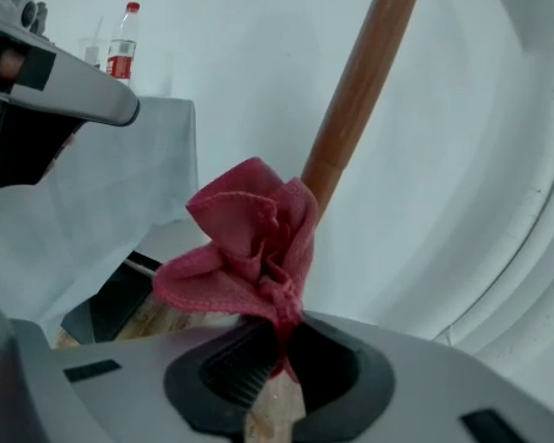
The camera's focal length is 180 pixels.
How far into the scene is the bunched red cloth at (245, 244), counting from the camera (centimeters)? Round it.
10 centimeters
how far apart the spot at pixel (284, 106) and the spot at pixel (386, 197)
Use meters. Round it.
0.29 meters
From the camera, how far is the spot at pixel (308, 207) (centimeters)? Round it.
10 centimeters
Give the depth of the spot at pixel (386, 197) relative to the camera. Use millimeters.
363 millimeters
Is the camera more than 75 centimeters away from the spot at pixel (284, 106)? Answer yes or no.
no
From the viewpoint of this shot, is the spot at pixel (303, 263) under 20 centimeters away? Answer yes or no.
yes
